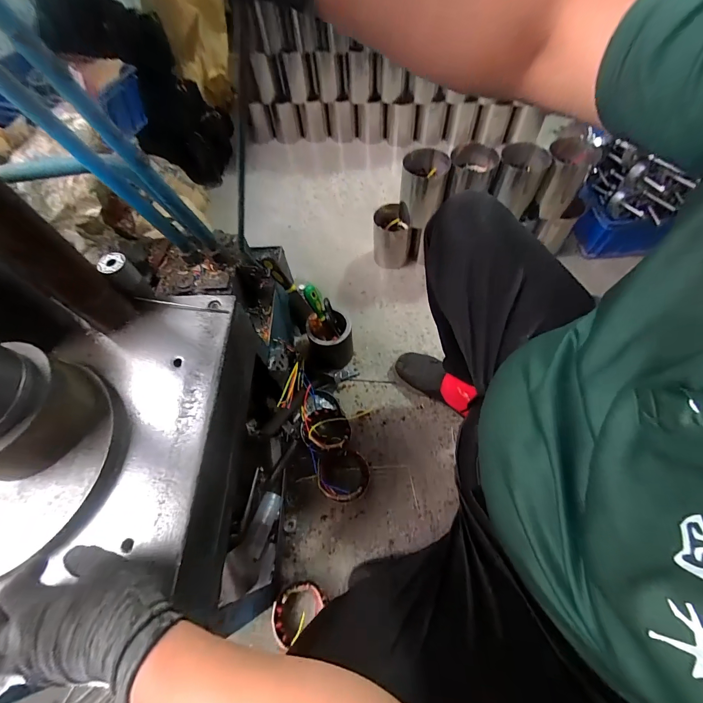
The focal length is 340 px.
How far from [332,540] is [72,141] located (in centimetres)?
82.8

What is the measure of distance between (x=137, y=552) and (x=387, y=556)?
20.45 inches

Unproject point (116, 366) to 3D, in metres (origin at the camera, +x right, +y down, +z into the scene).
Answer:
(-0.337, 0.021, 0.491)

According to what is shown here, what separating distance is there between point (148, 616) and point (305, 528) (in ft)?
1.706

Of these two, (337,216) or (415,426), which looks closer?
(415,426)

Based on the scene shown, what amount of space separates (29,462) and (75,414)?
6.3 centimetres

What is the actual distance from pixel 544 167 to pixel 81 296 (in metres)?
1.004

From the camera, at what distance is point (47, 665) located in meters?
0.281

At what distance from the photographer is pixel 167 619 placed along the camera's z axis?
29.0cm

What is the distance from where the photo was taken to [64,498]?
390 millimetres

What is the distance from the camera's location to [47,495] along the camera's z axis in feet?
1.290

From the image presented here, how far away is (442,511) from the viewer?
30.33 inches

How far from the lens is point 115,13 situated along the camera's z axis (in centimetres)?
100.1

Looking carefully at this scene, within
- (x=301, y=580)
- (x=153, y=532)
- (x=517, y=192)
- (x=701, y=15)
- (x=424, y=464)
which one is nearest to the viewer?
(x=701, y=15)

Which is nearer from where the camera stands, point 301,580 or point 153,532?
point 153,532

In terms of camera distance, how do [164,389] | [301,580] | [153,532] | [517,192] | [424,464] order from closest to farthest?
[153,532], [164,389], [301,580], [424,464], [517,192]

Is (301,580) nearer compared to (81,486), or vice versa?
(81,486)

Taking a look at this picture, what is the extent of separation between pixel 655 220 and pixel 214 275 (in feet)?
3.694

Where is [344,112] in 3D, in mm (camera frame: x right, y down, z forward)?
(-26, -973, 1368)

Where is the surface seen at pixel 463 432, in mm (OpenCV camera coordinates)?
(163, 117, 494)

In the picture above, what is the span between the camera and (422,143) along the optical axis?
1.451 metres

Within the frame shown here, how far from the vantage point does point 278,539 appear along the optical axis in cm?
75.4

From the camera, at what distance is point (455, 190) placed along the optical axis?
88.7cm
